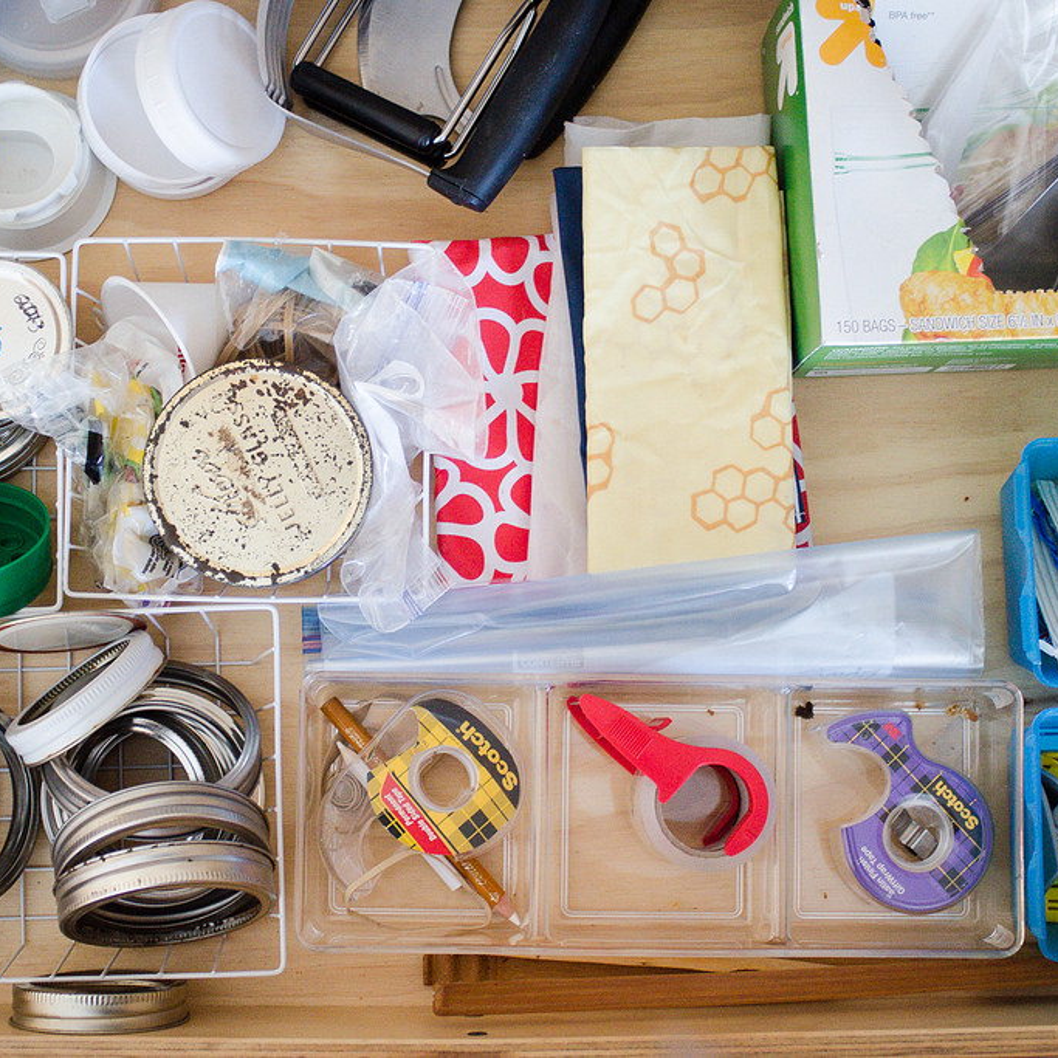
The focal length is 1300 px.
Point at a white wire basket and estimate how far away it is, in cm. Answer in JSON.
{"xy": [27, 906], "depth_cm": 56.4}
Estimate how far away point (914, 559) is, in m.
0.564
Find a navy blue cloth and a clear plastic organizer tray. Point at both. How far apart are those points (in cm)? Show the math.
Navy blue cloth: pixel (572, 279), depth ≈ 57.1 cm
Clear plastic organizer tray: pixel (618, 852), depth ≈ 53.8 cm
Difference in the image plane ≈ 24.3 cm
Depth difference = 57.1 - 53.8 = 3.3 cm
Distance = √(difference in the image plane² + depth difference²) = √(24.3² + 3.3²) = 24.5 cm
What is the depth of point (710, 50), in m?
0.598
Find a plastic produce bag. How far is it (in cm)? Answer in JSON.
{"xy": [702, 618], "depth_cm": 55.7}
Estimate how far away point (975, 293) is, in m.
0.527
